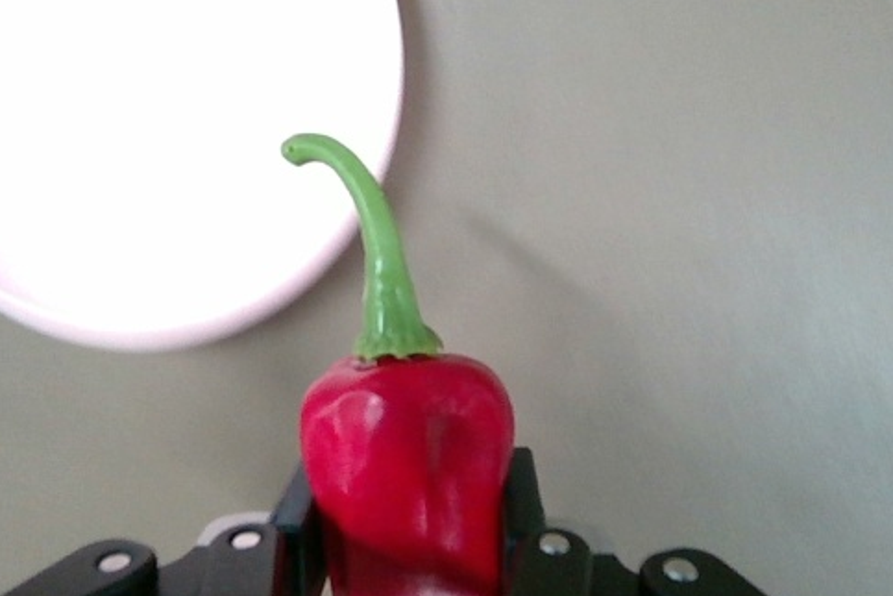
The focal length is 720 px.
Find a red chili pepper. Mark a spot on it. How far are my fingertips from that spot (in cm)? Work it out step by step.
Where the fingertips would meet: at (417, 514), depth ≈ 16.4 cm
Red chili pepper: at (405, 424), depth ≈ 12.2 cm
Ahead = object depth − fingertip depth = 12.2 − 16.4 = -4.2 cm
Right of the fingertips ≈ 0.1 cm
Down from the fingertips ≈ -3.1 cm
Straight-line distance = √(ahead² + right² + down²) = √((-4.2)² + 0.1² + (-3.1)²) = 5.2 cm
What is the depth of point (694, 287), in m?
0.256
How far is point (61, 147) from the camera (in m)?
0.259
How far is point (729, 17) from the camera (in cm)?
24.6
